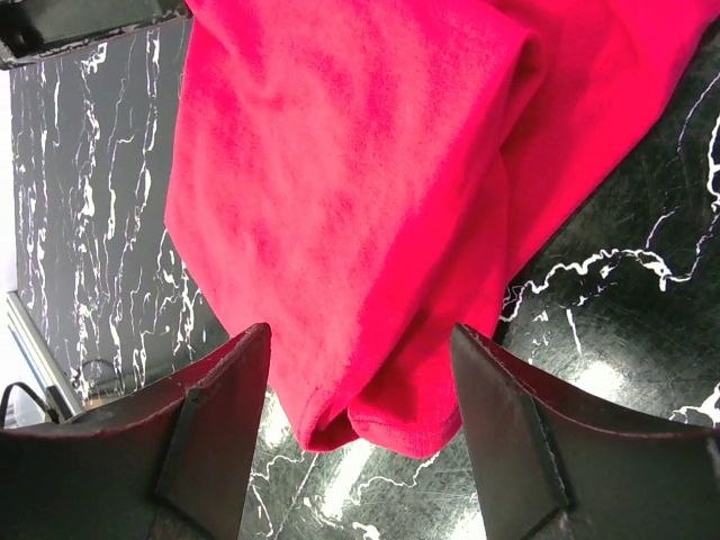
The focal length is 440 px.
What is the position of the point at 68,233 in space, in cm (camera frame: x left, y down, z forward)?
(33.7, -4.7, 49.6)

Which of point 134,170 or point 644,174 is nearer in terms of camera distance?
point 644,174

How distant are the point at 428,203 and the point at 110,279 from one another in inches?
15.89

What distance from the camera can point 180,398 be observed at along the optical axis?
8.4 centimetres

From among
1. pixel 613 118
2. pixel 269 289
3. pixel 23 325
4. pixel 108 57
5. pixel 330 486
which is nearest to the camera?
pixel 613 118

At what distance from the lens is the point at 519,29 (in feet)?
0.409

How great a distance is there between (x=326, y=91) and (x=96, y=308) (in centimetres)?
43.0

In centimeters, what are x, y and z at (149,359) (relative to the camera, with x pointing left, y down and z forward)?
(20.4, 8.0, 41.4)

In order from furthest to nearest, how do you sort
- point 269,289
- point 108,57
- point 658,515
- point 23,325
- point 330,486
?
point 23,325, point 108,57, point 330,486, point 269,289, point 658,515

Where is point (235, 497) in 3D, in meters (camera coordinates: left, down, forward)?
(0.032, 0.056, 0.109)

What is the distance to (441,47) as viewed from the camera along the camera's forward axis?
0.455 feet

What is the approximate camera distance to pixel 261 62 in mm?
195

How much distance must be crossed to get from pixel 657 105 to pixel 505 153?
4.7 centimetres

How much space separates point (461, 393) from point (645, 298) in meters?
0.074

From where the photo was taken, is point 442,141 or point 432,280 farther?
point 432,280

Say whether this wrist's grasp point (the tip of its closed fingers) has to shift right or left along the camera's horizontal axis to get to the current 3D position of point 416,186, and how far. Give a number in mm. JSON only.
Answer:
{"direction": "right", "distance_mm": 20}

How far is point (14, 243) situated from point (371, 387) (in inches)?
27.73

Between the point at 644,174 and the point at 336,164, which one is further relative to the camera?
the point at 336,164

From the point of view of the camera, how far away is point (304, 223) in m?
0.200

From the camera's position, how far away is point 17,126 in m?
0.543

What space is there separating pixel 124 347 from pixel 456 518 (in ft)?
1.228

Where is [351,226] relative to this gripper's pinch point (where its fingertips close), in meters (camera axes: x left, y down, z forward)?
(0.003, -0.038, 0.026)

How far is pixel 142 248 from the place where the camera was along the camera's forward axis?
383mm

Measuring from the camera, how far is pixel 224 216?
244 mm

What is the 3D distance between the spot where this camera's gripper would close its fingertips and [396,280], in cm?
2.6

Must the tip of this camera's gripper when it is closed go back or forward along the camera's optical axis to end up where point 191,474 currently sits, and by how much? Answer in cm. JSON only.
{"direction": "back", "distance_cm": 6.8}

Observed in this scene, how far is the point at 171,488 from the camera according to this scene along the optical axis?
7.3 centimetres
